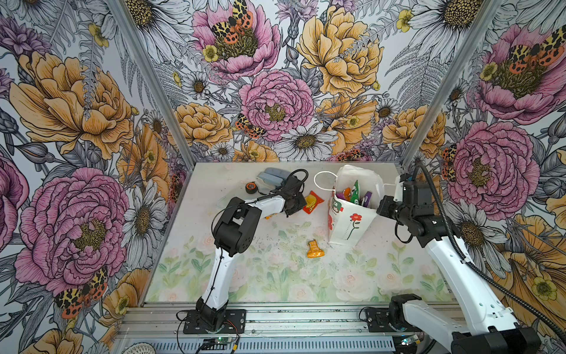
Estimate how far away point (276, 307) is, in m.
0.79
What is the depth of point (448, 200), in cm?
95.0
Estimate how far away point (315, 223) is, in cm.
100.7
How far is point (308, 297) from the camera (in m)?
0.81
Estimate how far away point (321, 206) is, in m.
1.04
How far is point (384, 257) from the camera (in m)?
0.91
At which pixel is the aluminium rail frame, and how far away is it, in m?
(340, 321), 0.773 m
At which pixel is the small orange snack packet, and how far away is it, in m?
(314, 251), 0.900 m
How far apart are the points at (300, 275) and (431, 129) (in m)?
0.89
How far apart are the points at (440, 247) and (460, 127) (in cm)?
64.2
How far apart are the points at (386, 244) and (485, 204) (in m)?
0.37
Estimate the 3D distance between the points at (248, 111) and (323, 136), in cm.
39.4
